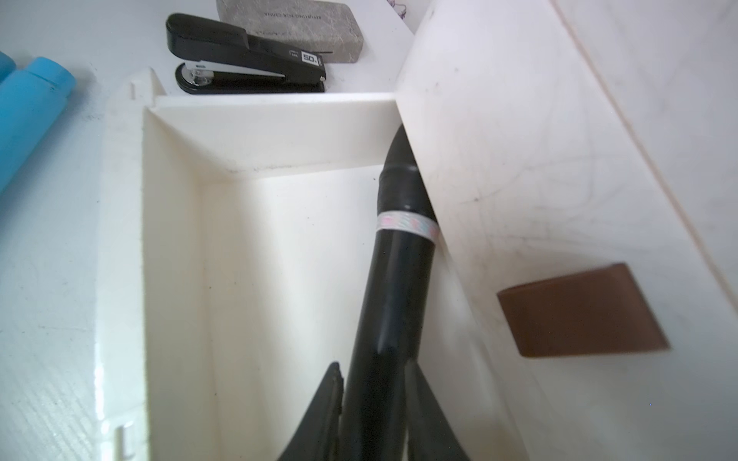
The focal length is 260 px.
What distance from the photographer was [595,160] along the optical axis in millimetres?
76

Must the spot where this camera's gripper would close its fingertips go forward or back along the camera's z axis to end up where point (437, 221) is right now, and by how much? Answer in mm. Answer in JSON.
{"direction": "forward", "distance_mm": 35}

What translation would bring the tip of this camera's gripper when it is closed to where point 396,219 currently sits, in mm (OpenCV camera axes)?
(12, -55, 31)

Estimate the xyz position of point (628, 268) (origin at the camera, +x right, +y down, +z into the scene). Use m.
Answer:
(0.073, 0.010, 0.073)

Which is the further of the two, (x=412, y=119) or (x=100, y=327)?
(x=412, y=119)

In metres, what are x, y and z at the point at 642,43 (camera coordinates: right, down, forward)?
(0.067, -0.043, 0.064)

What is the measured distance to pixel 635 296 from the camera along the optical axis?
0.236 ft

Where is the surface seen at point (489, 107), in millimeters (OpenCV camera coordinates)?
(42, -40, 92)

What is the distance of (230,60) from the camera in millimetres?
262

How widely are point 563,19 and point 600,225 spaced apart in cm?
5.8

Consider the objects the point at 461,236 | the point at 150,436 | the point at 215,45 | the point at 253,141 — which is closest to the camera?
the point at 150,436

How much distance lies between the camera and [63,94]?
0.216m

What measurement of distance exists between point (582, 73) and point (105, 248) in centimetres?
15.7

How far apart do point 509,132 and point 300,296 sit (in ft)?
0.436

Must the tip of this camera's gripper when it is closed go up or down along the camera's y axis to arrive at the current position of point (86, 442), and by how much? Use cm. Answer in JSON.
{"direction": "down", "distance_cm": 8.2}

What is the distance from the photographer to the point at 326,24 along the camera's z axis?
32.4cm

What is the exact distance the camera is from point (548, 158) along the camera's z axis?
8.6cm

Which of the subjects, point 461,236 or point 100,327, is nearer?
point 100,327

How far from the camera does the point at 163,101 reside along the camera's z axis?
118mm

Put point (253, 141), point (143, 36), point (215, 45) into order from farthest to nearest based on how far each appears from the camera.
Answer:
point (143, 36) → point (215, 45) → point (253, 141)

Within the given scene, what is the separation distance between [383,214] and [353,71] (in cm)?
30.2

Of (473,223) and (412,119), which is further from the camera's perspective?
(412,119)

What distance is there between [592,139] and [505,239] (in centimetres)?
3.9

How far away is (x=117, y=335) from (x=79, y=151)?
0.801ft

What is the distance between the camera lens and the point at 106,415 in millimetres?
78

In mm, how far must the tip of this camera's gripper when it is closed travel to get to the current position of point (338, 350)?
63

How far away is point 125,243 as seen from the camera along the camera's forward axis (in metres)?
0.087
